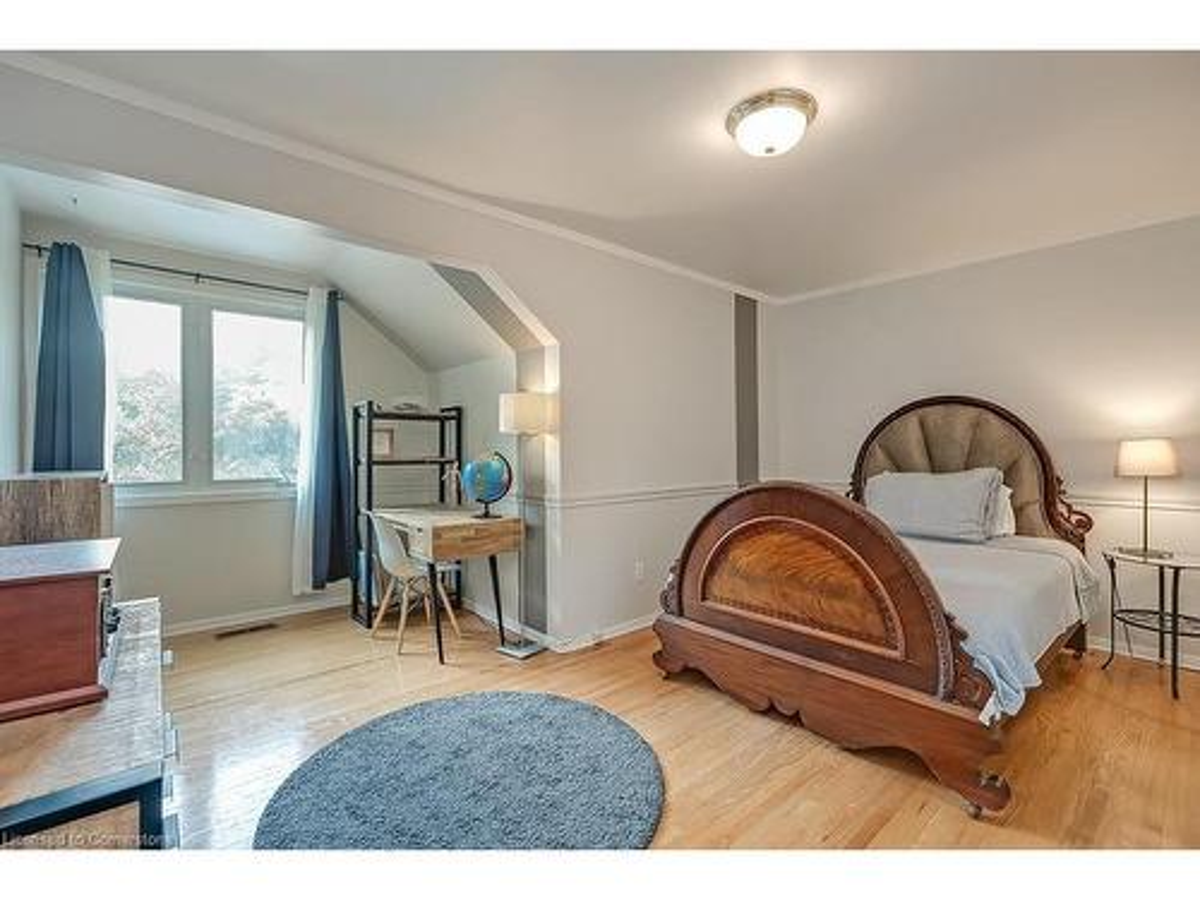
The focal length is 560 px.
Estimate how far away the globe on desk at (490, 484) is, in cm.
328.9
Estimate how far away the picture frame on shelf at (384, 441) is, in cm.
392.8
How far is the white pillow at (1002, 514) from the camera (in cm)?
305.1
